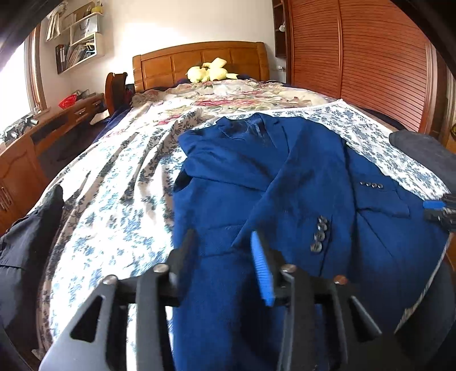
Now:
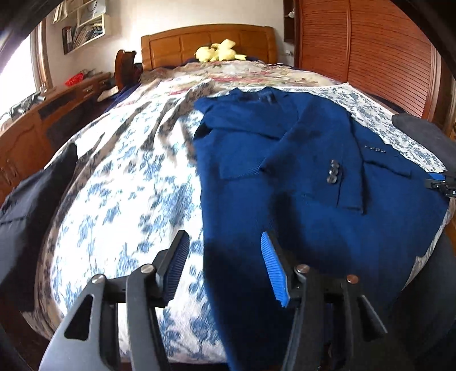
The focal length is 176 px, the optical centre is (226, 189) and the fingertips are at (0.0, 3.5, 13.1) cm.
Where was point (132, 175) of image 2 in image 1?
[114, 231]
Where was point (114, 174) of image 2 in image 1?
[98, 227]
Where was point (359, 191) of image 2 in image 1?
[347, 259]
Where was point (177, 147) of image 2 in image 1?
[156, 201]
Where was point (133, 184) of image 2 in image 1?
[114, 244]
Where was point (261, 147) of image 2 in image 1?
[242, 204]
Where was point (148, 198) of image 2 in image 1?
[126, 265]
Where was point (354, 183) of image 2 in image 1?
[342, 248]
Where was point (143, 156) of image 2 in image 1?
[122, 210]
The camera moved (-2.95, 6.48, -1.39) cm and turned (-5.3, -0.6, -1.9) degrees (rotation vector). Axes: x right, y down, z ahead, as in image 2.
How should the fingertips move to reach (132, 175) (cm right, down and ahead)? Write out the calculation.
Same point in image 1: (114, 231)
Lens distortion: too large to triangulate
Estimated depth: about 26.4 cm
Right of the camera: about -15.8 cm
Down from the camera: about -2.5 cm
From the fingertips = (right, down, depth) - fingertips = (-15.8, -2.5, 26.4) - (0.0, 3.5, 13.1) = (-15.8, -6.0, 13.3) cm
Between the fingers? no
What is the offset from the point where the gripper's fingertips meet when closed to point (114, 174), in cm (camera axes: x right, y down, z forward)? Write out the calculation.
Same point in image 1: (98, 227)
Lens distortion: too large to triangulate
Estimated depth: about 26.6 cm
Right of the camera: about -19.9 cm
Down from the camera: about -2.7 cm
From the fingertips = (right, down, depth) - fingertips = (-19.9, -2.7, 26.6) - (0.0, 3.5, 13.1) = (-19.9, -6.2, 13.5) cm
Between the fingers? no
